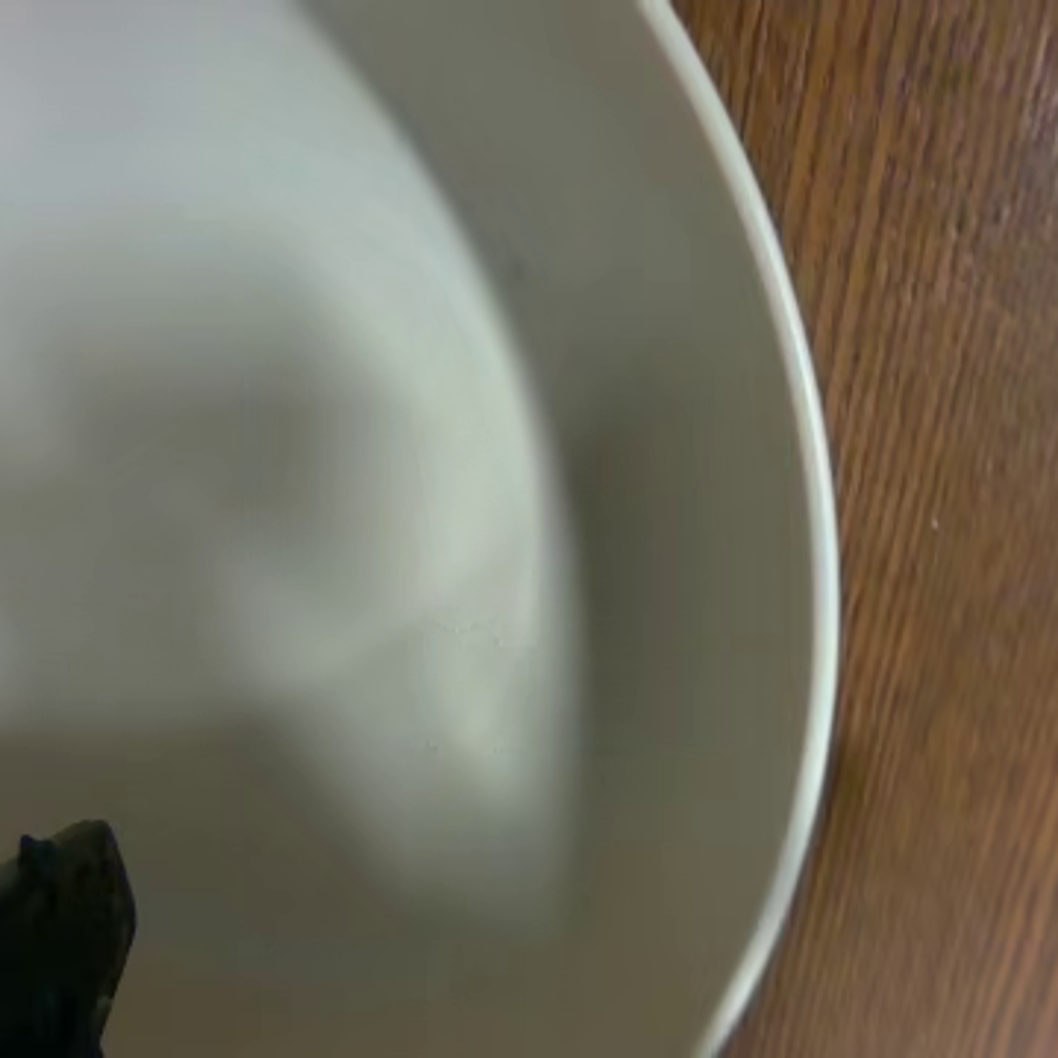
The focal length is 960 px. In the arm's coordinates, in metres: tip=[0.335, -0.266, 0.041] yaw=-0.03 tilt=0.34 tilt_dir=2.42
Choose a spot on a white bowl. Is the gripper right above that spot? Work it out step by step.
White bowl: pixel (248, 483)
Spot straight below the gripper: (665, 717)
Offset right in the picture ~ -0.066 m
Offset up in the picture ~ 0.030 m
Picture right, in the arm's axes = (cos(yaw), sin(yaw)) = (cos(-0.03), sin(-0.03)) = (1.000, -0.030)
Picture up, in the arm's axes = (-sin(yaw), cos(yaw)) = (0.030, 1.000)
Move = offset right * picture right + offset up * picture up = -0.066 * (1.000, -0.030) + 0.030 * (0.030, 1.000) = (-0.065, 0.032) m
New position = tip + move = (0.335, -0.266) + (-0.065, 0.032) = (0.270, -0.234) m
Distance to move = sqrt((-0.065)**2 + 0.032**2) = 0.072 m
Lined up (within 0.02 m)? 0.072 >= 0.02, so no
